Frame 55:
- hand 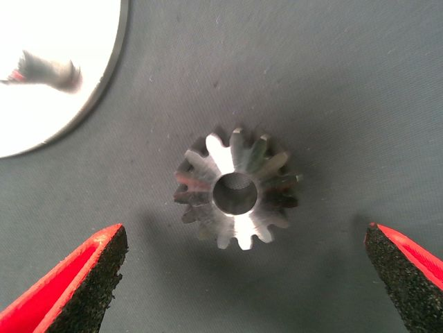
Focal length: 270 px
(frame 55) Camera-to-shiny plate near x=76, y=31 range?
9.1 cm
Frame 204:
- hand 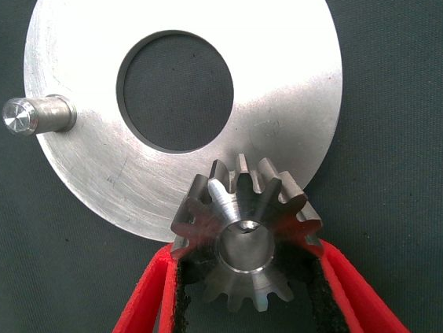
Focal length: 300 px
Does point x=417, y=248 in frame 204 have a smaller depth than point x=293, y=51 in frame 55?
nope
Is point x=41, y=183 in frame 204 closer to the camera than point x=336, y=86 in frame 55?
nope
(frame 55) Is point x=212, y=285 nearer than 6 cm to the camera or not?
nope
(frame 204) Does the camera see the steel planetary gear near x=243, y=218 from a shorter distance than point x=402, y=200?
yep
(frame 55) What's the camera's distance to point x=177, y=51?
9.6 cm
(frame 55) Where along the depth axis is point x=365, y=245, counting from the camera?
10.2 cm
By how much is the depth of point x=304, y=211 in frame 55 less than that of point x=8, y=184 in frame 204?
3.9 cm
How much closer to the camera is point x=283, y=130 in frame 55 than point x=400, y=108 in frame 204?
2.1 cm
